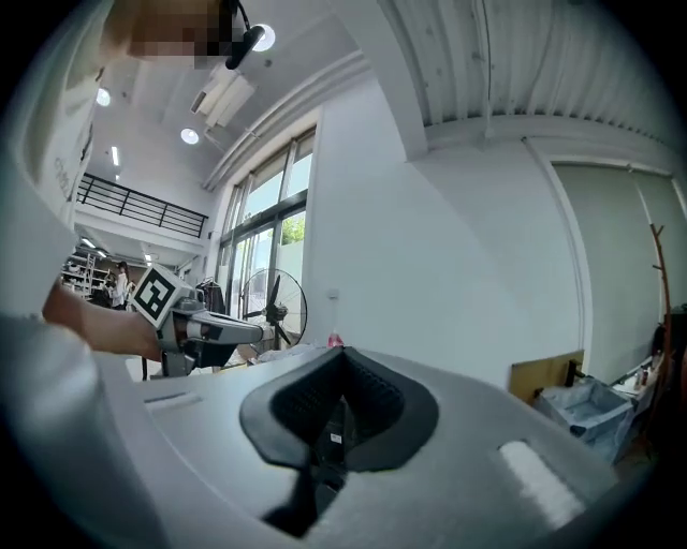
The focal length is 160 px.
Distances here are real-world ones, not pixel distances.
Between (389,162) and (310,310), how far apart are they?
154.8cm

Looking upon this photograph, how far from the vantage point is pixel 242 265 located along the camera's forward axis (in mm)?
2780

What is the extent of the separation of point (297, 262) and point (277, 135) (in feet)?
9.093

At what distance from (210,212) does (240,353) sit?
4.337 meters

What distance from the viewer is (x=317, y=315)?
4.742 feet

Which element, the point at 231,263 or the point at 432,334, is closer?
the point at 432,334

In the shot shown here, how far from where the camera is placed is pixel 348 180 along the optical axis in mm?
1502

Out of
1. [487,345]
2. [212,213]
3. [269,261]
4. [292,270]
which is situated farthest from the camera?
[212,213]

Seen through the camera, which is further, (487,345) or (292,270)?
(292,270)

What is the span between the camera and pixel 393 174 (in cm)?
126.4

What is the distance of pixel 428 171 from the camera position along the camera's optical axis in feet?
3.635

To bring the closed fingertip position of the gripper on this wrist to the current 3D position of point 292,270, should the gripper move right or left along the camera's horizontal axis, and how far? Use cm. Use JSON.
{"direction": "left", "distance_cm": 66.7}

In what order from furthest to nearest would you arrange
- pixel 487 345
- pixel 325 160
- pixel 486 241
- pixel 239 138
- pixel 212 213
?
pixel 212 213
pixel 239 138
pixel 325 160
pixel 486 241
pixel 487 345

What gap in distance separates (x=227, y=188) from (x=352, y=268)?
4.546 m

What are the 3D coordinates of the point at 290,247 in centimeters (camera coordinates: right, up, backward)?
(-74.4, 32.6, -220.1)

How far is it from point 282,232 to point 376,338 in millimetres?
2006

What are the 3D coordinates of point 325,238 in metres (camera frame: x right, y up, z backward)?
(-0.171, 0.303, -1.527)

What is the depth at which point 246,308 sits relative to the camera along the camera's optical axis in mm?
2432

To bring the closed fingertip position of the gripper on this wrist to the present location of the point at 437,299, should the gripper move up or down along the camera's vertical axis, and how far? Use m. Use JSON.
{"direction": "down", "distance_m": 0.138}

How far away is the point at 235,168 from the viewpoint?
328.7 centimetres

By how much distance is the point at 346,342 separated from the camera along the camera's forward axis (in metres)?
1.258

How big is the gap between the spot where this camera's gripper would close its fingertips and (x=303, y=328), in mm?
1182

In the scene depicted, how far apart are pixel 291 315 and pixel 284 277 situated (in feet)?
1.175

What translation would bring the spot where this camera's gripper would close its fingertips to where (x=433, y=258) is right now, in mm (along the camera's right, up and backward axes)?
(613, 131, -921)

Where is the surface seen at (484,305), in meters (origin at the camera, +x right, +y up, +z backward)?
(0.872, -0.215, -0.817)

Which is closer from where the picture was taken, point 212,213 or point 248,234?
point 248,234

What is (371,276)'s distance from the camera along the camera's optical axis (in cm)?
123.8
